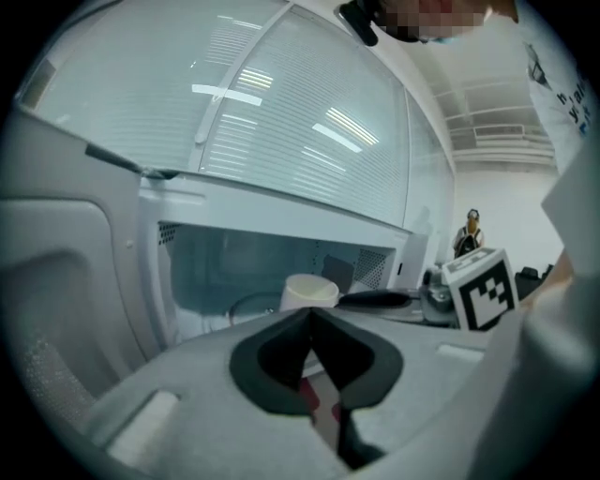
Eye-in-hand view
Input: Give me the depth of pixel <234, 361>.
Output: approx. 4.5 cm
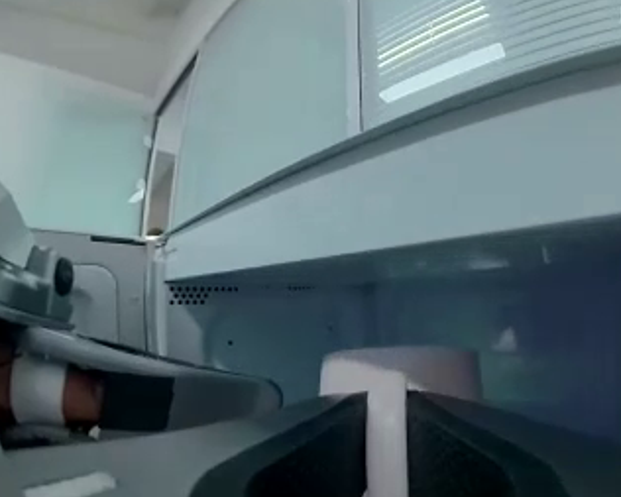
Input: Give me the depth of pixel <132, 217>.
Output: approx. 241.5 cm
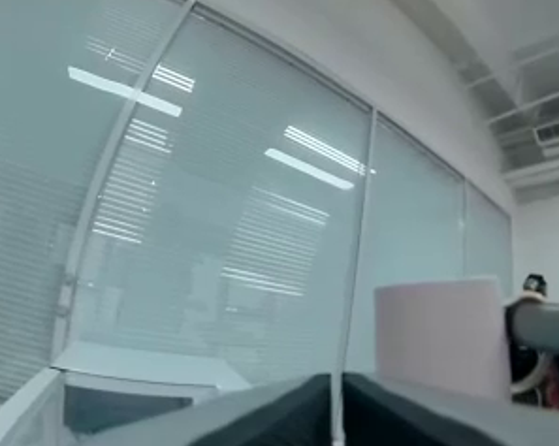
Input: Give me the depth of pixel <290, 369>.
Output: approx. 122.7 cm
